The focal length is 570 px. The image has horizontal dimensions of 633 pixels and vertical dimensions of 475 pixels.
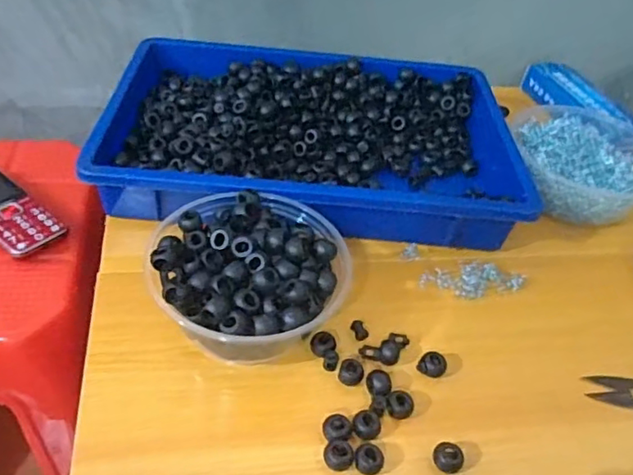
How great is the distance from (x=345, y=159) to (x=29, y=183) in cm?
30.6

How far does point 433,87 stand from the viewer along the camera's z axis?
62.0 centimetres

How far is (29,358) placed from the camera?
1.424 ft

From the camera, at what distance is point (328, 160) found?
1.777ft

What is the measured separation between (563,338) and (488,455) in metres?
0.125

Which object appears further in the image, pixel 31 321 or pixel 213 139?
pixel 213 139

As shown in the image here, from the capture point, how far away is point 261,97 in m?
0.552

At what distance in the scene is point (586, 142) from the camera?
22.77 inches

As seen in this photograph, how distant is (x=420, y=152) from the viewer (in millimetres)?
582

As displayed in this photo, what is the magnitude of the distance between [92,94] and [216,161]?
26.9cm

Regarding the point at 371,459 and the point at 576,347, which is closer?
the point at 371,459

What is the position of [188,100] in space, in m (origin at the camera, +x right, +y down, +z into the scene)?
(-0.122, -0.131, 0.543)

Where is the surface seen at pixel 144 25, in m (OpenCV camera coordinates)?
(-0.185, -0.228, 0.608)

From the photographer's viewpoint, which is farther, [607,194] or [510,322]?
[607,194]

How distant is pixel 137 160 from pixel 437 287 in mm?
272

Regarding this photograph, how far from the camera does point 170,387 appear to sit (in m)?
0.367

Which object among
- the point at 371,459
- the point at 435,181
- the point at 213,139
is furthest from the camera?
the point at 435,181

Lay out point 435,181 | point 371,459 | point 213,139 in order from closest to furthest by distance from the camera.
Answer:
point 371,459, point 213,139, point 435,181

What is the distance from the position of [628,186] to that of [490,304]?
0.658ft

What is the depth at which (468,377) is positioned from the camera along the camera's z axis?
1.339 feet

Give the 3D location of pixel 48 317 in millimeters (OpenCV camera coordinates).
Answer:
(-212, 63, 442)

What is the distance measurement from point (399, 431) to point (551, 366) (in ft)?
0.435

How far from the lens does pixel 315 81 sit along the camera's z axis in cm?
58.9
